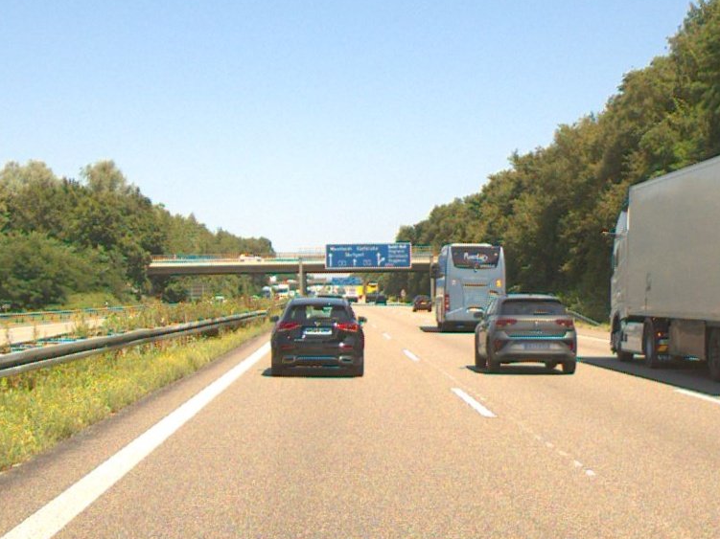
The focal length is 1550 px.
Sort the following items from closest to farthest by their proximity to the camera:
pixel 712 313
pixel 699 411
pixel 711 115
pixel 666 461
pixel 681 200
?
1. pixel 666 461
2. pixel 699 411
3. pixel 712 313
4. pixel 681 200
5. pixel 711 115

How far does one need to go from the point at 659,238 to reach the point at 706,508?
22.5m

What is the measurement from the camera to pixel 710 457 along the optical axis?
14833 millimetres

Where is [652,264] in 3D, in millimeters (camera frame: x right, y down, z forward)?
(6506, -92, 34250)

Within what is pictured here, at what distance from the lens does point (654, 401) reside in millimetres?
22657

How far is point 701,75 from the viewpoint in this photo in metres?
79.6

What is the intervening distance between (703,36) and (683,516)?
5780cm

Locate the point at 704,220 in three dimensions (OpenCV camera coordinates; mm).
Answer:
(6575, -888, 29493)

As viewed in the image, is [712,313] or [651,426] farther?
[712,313]

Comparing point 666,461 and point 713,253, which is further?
point 713,253

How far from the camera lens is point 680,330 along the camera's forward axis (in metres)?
32.5

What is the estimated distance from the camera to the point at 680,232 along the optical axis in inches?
1233

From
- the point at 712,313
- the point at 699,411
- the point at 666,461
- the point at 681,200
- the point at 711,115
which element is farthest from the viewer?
the point at 711,115

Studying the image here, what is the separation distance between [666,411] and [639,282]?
48.3 ft

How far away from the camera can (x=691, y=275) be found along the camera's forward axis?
30.4m

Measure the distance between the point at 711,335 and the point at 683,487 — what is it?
55.4ft

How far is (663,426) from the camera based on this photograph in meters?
18.4

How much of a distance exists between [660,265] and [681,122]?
45210 millimetres

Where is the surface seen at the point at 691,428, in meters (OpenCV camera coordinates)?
(3.92, 1.78, 18.19)

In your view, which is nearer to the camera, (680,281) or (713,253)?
(713,253)

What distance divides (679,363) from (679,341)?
499 mm

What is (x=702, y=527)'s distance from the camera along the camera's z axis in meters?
10.3

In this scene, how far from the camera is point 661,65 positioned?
79.4 meters
